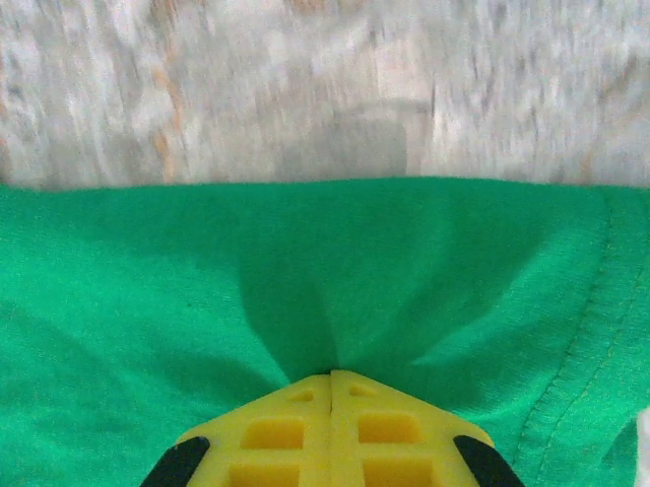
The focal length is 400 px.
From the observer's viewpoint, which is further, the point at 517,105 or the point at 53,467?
the point at 53,467

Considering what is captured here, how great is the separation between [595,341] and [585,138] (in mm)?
44

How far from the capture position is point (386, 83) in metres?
0.08

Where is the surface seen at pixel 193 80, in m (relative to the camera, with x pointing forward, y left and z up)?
(0.083, 0.028, 0.035)

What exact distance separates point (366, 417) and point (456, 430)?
1.6cm

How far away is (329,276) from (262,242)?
0.053 feet

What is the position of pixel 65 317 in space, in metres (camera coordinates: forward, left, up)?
(0.090, 0.060, -0.017)

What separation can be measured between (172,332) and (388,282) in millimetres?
51

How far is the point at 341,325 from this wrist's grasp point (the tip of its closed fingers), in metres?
0.02

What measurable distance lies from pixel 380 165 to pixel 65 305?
0.08m

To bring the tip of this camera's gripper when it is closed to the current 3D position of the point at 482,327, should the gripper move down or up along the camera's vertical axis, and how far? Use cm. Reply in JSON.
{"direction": "up", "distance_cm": 1.7}

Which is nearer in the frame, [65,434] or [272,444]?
[272,444]

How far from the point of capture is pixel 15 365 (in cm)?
9.4

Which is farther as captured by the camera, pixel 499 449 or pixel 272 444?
pixel 499 449

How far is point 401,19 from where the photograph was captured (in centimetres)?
8.0

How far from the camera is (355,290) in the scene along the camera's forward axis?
0.285ft

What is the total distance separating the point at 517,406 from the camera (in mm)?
90

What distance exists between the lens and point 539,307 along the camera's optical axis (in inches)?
3.36

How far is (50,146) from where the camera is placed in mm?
86

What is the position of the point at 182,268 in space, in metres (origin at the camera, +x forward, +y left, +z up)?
(0.085, 0.031, -0.005)

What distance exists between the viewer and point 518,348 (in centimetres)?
8.7

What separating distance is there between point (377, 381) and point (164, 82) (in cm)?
8.1

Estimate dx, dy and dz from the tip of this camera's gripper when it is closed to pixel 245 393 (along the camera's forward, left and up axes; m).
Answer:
(0.003, 0.021, -0.001)

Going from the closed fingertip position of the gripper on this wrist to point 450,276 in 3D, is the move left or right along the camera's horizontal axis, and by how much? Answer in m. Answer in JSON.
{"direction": "right", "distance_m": 0.025}

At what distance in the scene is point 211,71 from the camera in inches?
3.27
